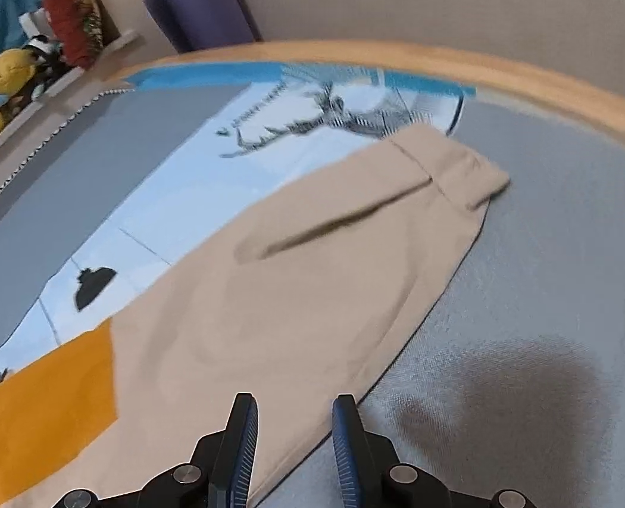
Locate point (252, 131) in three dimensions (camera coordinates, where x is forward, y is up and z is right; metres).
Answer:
(0.401, 0.141, -0.066)

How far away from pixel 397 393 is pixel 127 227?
324mm

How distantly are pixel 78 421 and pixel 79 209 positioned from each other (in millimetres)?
342

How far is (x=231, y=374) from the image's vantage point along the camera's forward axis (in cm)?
20.5

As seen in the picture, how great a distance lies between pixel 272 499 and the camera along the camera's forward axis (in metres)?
0.159

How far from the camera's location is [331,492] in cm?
15.5

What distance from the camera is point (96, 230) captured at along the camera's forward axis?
0.389m

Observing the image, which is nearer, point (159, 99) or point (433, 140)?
point (433, 140)

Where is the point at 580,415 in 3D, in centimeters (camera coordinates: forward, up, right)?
(14.3, -7.8, 14.5)

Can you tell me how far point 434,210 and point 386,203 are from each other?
3.5cm

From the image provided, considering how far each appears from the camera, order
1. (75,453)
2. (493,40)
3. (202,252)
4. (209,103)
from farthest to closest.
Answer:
(493,40) > (209,103) > (202,252) > (75,453)

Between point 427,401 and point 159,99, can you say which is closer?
point 427,401

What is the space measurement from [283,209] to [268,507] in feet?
0.670

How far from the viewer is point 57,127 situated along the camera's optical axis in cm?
88.7

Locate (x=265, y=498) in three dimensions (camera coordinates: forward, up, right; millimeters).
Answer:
(160, -126, -23)

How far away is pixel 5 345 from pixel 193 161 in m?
0.318

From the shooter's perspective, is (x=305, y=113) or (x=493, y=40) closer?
(x=305, y=113)

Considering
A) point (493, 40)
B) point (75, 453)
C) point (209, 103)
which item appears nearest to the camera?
point (75, 453)

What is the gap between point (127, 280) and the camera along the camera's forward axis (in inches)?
12.08

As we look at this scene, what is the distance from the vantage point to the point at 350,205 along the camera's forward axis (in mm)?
262

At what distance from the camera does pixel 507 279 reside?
0.668 feet

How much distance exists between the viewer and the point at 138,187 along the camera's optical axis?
413 millimetres

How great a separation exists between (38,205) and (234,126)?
16.81 inches
